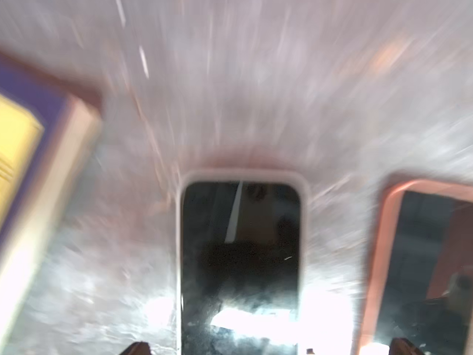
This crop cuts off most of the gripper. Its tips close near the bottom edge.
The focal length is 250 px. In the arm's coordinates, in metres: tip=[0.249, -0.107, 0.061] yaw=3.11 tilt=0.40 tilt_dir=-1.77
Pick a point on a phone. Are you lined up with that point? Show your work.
Phone: pixel (241, 211)
Going straight down, the gripper lands at: (263, 292)
Gap right in the picture ≈ -0.012 m
Gap up in the picture ≈ 0.046 m
Picture right, in the arm's axes = (cos(yaw), sin(yaw)) = (cos(3.11), sin(3.11)) = (-1.000, 0.032)
Picture up, in the arm's axes = (-sin(yaw), cos(yaw)) = (-0.032, -1.000)
Move = gap right * picture right + gap up * picture up = -0.012 * (-1.000, 0.032) + 0.046 * (-0.032, -1.000) = (0.011, -0.046) m
Target = tip + move = (0.249, -0.107) + (0.011, -0.046) = (0.260, -0.153) m
Distance to move = sqrt(0.011^2 + (-0.046)^2) = 0.047 m
Lined up (within 0.02 m)? 0.047 >= 0.02, so no
